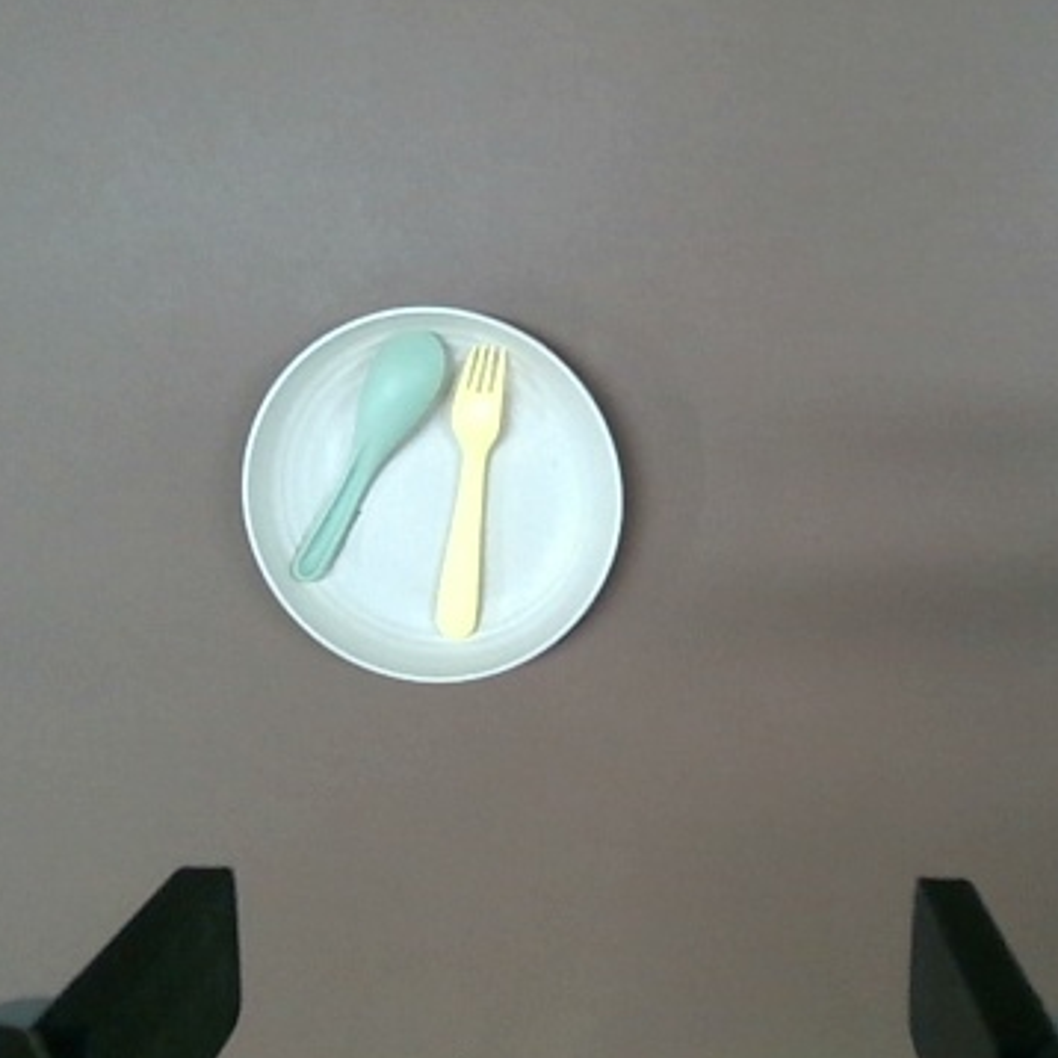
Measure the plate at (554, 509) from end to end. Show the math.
Real size ≈ 20.0 cm
Edge pixels: (243, 495), (622, 495)
Apparent size = 622 − 243 = 379 px
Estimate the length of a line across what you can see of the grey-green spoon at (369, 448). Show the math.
Real size ≈ 15.1 cm
Edge pixels: (304, 579), (427, 334)
Apparent size = √((427 − 304)² + (579 − 334)²) = 274 px
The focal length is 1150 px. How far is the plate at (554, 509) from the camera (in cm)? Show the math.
Depth = focal length × real size / apparent size = 1150 × 20.0 / 379 = 60.7 cm
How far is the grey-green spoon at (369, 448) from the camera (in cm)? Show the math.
Depth = focal length × real size / apparent size = 1150 × 15.1 / 274 = 63.4 cm
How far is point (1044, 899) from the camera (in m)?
0.654
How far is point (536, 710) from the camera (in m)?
0.643
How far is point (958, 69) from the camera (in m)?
0.578
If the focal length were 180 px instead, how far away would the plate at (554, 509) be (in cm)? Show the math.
Depth = focal length × real size / apparent size = 180 × 20.0 / 379 = 9.5 cm
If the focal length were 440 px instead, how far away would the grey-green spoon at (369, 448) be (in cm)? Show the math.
Depth = focal length × real size / apparent size = 440 × 15.1 / 274 = 24.2 cm
